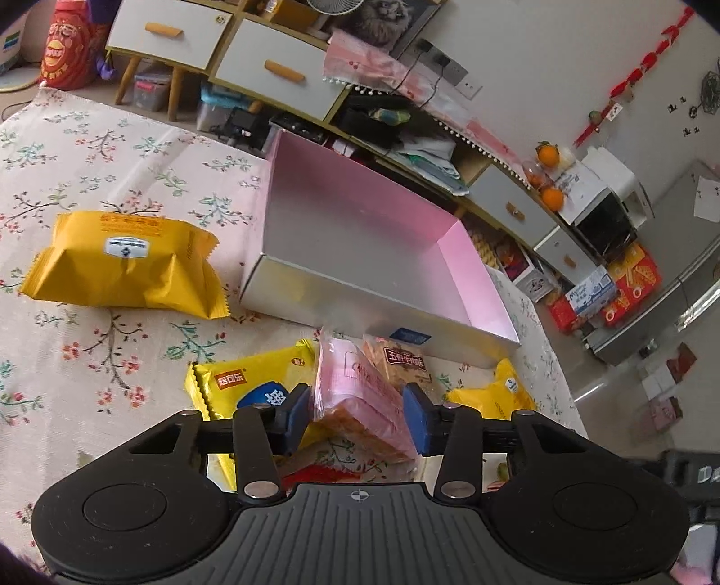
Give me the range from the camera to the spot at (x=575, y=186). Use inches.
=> ~46.6 inches
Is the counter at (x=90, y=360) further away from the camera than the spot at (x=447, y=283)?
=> no
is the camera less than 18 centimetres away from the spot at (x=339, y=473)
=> yes
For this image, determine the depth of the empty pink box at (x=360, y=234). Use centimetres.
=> ~33.2 centimetres
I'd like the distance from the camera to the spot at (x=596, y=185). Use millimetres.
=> ~1089 millimetres
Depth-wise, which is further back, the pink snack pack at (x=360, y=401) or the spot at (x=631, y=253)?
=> the spot at (x=631, y=253)
